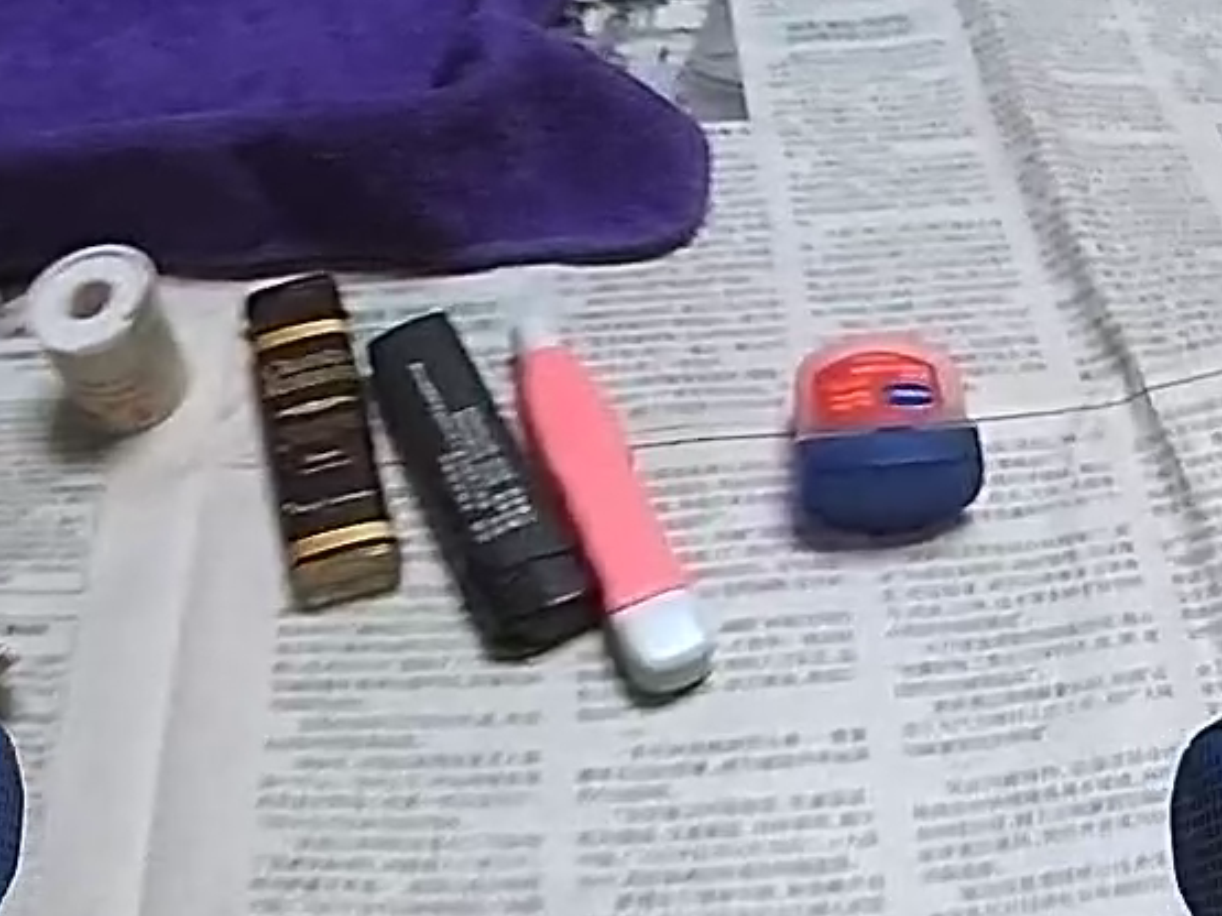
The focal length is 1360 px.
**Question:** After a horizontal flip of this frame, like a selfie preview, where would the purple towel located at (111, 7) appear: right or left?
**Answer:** Right.

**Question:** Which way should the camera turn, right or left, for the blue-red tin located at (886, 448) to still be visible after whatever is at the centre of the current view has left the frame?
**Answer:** Right.

